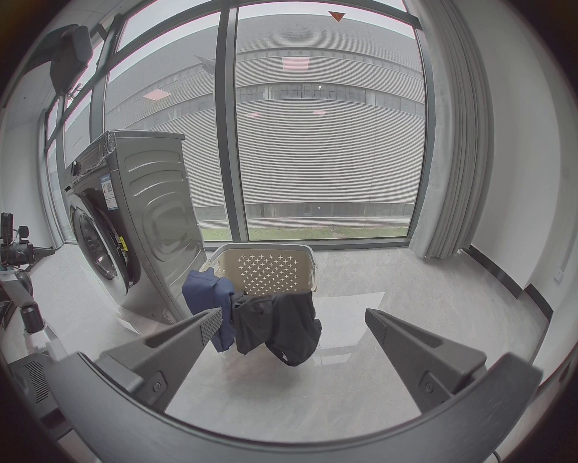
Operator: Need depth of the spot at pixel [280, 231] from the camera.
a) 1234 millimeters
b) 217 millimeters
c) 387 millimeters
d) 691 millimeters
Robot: a
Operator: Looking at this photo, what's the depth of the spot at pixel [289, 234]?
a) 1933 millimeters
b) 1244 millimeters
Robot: b
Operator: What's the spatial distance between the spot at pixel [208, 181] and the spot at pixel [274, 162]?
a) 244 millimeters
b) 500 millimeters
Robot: b
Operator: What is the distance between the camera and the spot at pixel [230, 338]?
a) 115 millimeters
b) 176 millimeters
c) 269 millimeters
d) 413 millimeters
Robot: d
